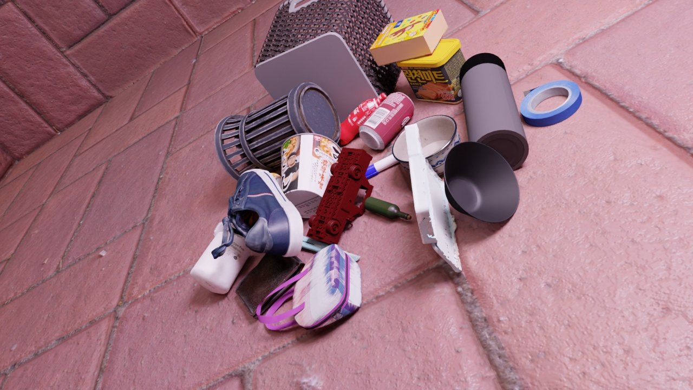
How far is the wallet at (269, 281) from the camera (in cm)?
84.9
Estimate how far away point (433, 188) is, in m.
0.677
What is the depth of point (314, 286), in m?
0.719
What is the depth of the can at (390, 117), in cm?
98.0
